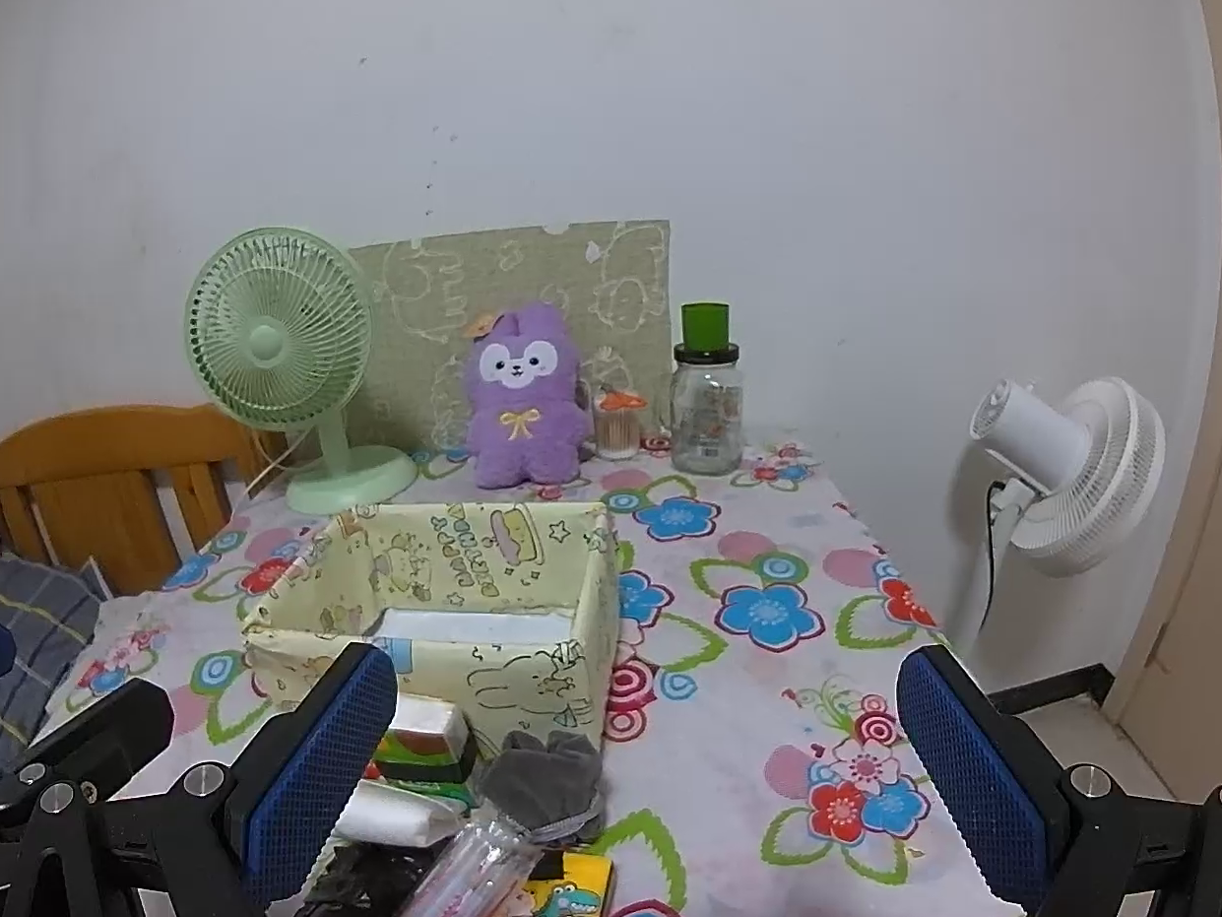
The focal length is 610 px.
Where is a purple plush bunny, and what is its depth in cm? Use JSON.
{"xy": [521, 373], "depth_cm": 66.3}
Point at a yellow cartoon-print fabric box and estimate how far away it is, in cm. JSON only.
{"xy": [478, 559], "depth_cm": 41.0}
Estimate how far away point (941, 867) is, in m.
0.227
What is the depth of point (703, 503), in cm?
61.0
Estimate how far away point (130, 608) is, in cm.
56.1
